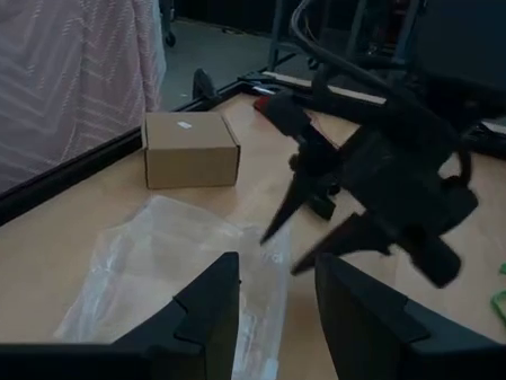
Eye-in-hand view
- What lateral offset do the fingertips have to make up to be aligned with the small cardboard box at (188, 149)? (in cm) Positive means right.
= -7.1
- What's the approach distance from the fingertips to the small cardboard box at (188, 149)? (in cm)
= 29.1
